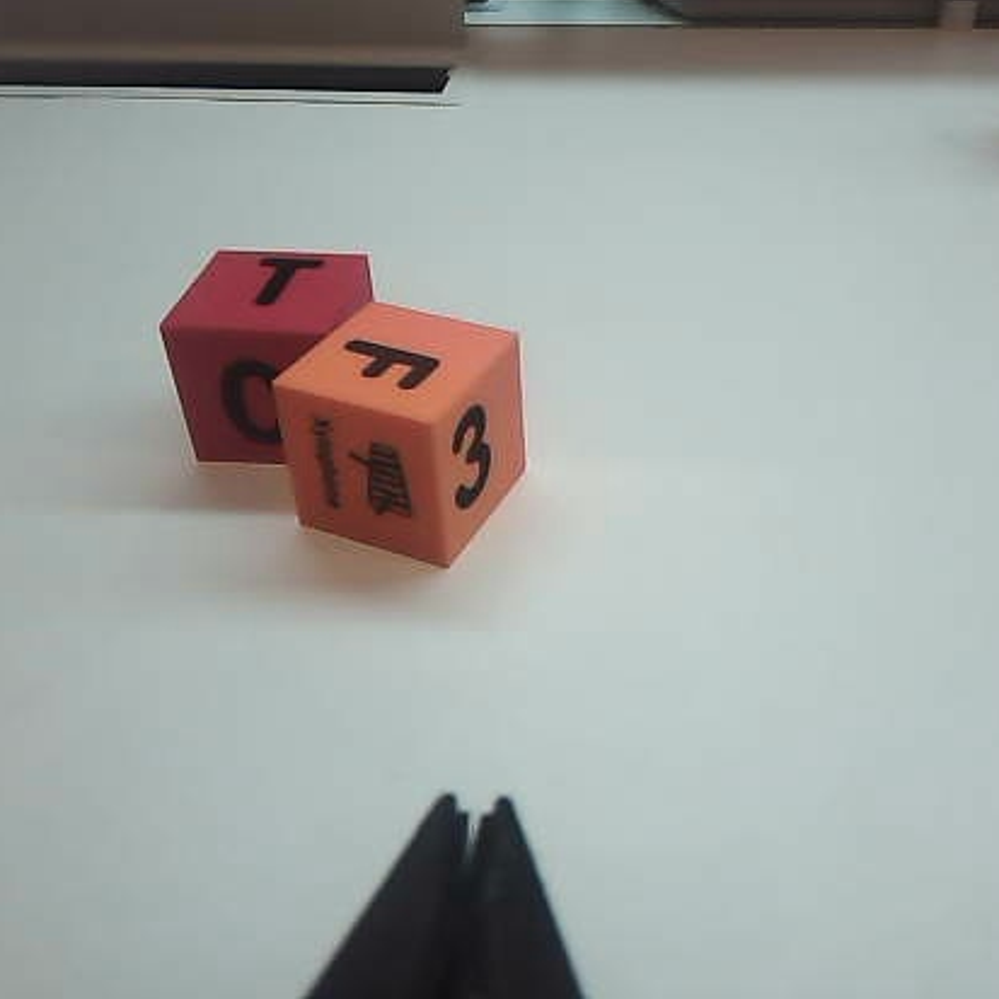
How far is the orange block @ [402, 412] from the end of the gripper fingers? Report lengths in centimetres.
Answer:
Around 19.9 centimetres to the orange block @ [402, 412].
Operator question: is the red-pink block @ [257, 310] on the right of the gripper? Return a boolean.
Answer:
False
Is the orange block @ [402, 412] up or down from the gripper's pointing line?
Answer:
The gripper should go down.
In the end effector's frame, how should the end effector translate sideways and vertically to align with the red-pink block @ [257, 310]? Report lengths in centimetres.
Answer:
Shift 9.3 centimetres left and 6.5 centimetres down.
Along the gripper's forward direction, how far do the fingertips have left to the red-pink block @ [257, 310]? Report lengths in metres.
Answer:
About 0.236 metres, forward only.
